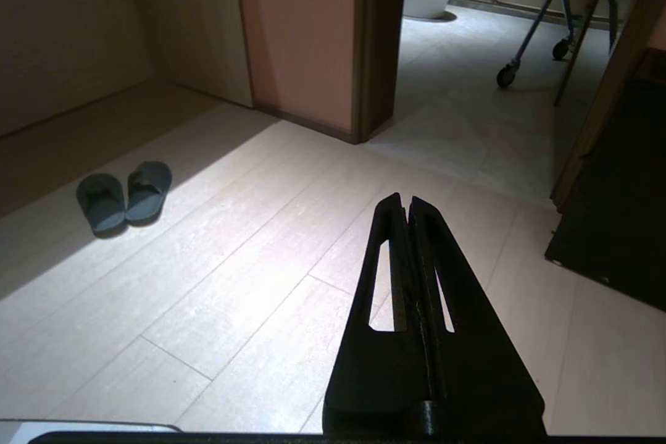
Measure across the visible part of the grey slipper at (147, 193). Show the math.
Actual span ≈ 10.4 cm
Edge pixels: (127, 192), (166, 194)
Span in the image = √((166 - 127)² + (194 - 192)²) = 39 px
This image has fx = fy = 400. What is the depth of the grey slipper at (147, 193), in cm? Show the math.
Distance = focal length × actual span / span in the image = 400 × 10.4 / 39 = 106.7 cm
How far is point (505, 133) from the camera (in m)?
1.556
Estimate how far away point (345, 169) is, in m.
1.296
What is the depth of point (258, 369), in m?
0.771
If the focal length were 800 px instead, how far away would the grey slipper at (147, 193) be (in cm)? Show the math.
Distance = focal length × actual span / span in the image = 800 × 10.4 / 39 = 213.3 cm
